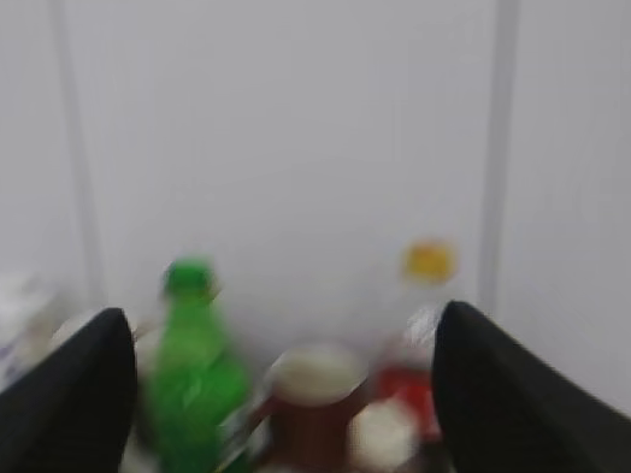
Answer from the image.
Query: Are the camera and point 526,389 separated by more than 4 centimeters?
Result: Yes
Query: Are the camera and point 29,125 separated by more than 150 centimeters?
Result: No
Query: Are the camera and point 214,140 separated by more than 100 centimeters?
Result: No
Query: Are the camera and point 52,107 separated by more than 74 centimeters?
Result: No
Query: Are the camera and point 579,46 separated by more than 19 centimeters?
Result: Yes
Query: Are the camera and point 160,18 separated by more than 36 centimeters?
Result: Yes
